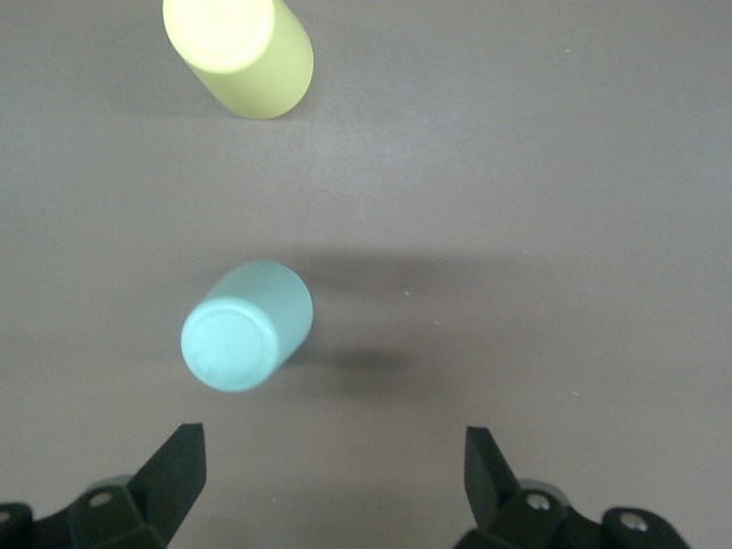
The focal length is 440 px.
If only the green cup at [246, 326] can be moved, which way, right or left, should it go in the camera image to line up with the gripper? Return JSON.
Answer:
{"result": "right"}
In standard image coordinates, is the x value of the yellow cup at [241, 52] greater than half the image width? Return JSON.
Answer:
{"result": "no"}
